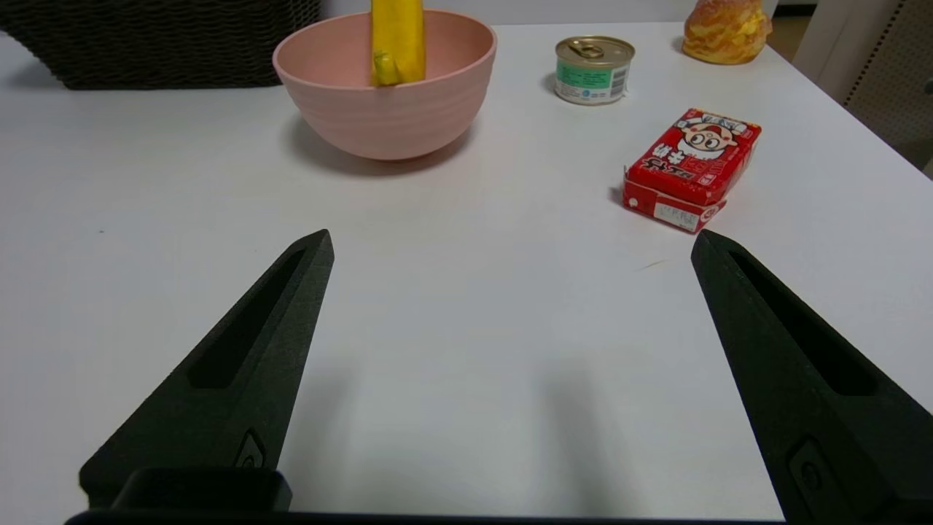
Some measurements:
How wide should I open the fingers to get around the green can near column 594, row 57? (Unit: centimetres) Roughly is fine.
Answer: about 6 cm
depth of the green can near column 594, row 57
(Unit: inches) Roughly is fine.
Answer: about 15 in
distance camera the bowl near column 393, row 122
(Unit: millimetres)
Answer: about 297 mm
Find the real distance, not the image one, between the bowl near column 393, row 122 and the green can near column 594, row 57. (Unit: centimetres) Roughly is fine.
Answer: about 20 cm
